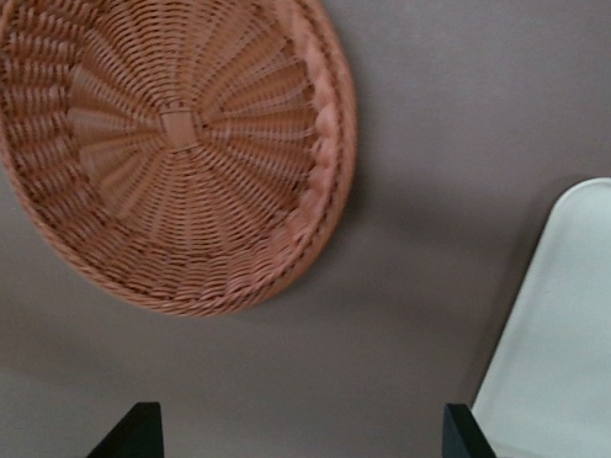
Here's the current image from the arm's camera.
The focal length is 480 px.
**Question:** Out of the surface at (41, 253) and the surface at (270, 227), which is closer in? Answer in a sentence.
**Answer:** Looking at the surface at (41, 253) and the surface at (270, 227), what sits nearer the lens is the surface at (270, 227).

**Question:** Out of the surface at (255, 320) and the surface at (425, 164), which is closer in? Answer in a sentence.
**Answer:** Looking at the surface at (255, 320) and the surface at (425, 164), what sits nearer the lens is the surface at (425, 164).

**Question:** Out of the surface at (15, 70) and the surface at (600, 128), which is closer in? Answer in a sentence.
**Answer:** Looking at the surface at (15, 70) and the surface at (600, 128), what sits nearer the lens is the surface at (600, 128).

**Question:** What distance is the surface at (508, 97) from the camera at, in centimeters? Answer in a sentence.
**Answer:** From where the picture was taken, the surface at (508, 97) is about 34.2 cm away.

**Question:** If you stretched a string from the surface at (600, 128) straight to the surface at (508, 97), how long would it be, in centimeters? Answer in a sentence.
**Answer:** Taking depth into account, the surface at (600, 128) and the surface at (508, 97) are 6.9 cm apart.

**Question:** Estimate the distance that separates the surface at (15, 70) and the surface at (41, 253). Use centimeters. Answer in a sentence.
**Answer:** distance from the surface at (15, 70) to the surface at (41, 253) is roughly 17.9 cm

